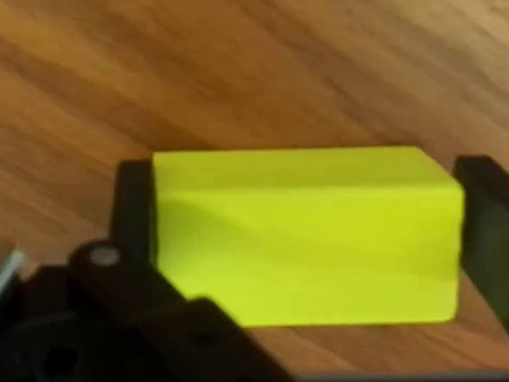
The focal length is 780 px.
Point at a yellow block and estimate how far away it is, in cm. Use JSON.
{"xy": [308, 254], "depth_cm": 15.1}
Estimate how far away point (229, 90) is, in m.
0.171
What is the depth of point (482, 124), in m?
0.173
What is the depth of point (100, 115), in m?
0.173
